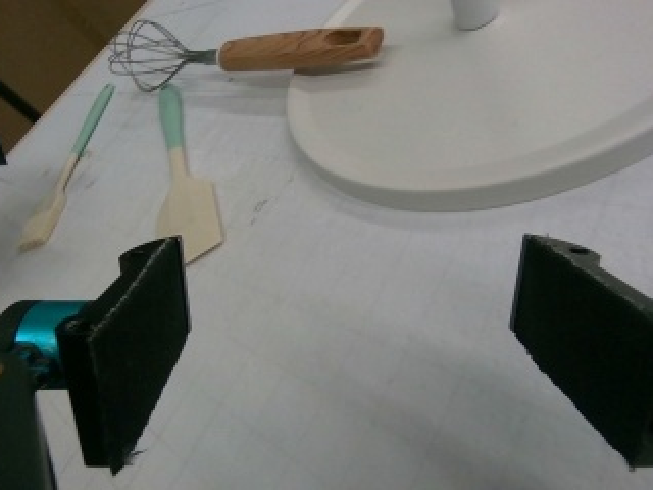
> Given the spot at pixel [376, 221] and the spot at pixel [603, 241], return the one closer to the camera. Format: JSON
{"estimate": "spot at pixel [603, 241]"}
> Would you say the spot at pixel [349, 386] or the spot at pixel [352, 33] is farther from the camera? Format: JSON
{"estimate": "spot at pixel [352, 33]"}
> Is the spot at pixel [639, 101] less than 9.9 cm from the camera? Format: JSON
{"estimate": false}
> Distance of the spot at pixel [439, 201] from the lens (centimetres)? Format: JSON
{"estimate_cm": 16.9}
> So how far away from us is the spot at pixel [431, 176] in this picture (centimetres)? Format: JSON
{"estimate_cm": 17.1}
> Quick check: how far is the spot at pixel [376, 221] from the spot at pixel [352, 33] (centimetres)? Format: JSON
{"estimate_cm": 10.6}
